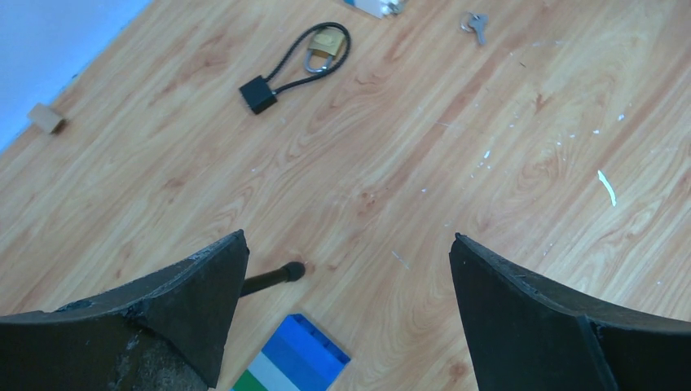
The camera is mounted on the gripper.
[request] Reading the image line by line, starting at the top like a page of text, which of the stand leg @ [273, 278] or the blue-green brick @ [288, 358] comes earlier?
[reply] The stand leg.
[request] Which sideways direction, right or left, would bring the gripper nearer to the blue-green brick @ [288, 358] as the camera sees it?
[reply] Left.
